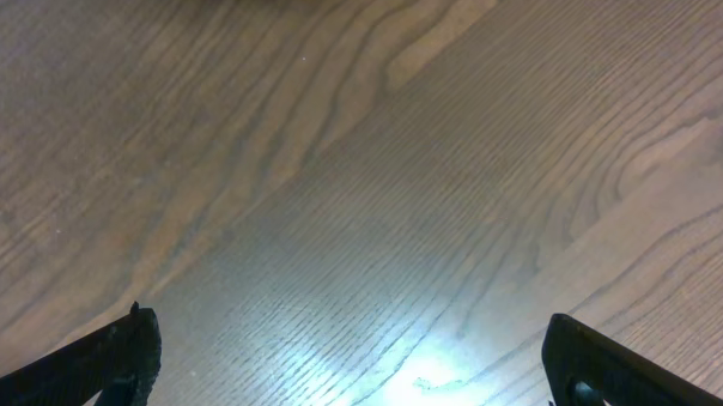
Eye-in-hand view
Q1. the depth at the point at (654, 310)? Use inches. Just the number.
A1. 12.5

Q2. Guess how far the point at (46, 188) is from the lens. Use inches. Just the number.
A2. 10.0

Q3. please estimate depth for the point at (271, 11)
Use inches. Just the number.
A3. 10.2

